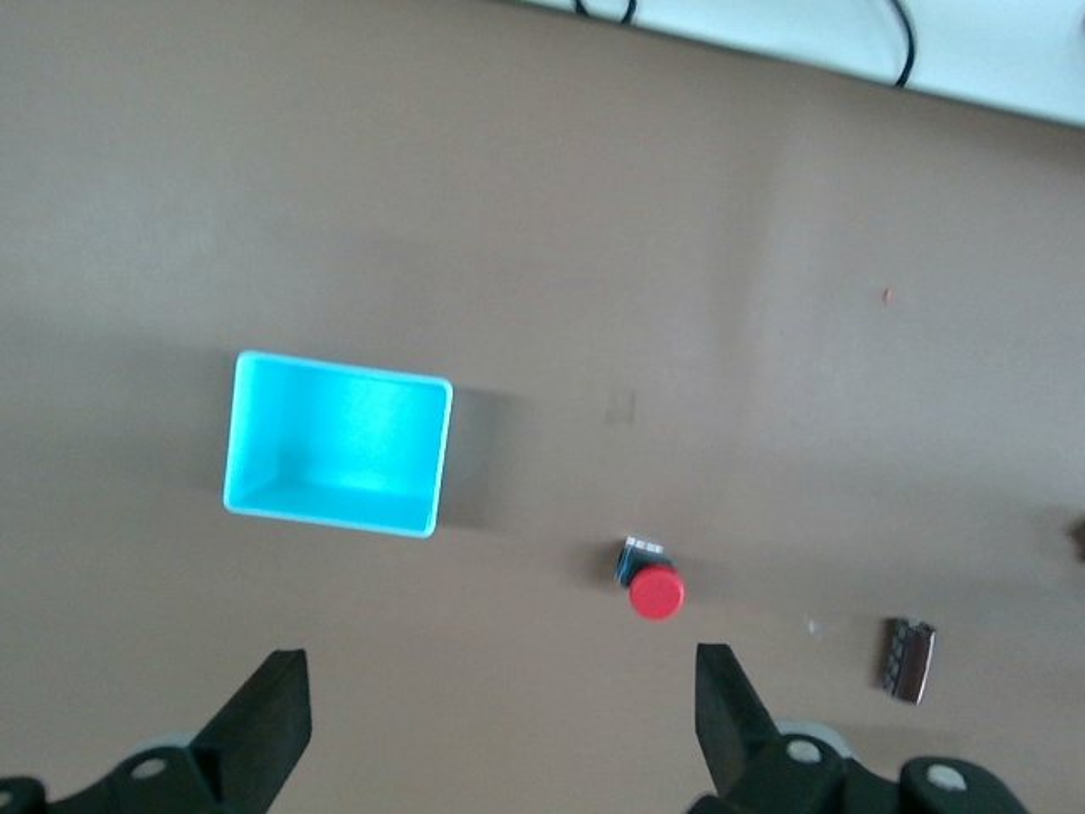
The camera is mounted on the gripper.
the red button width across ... 3.8 cm.
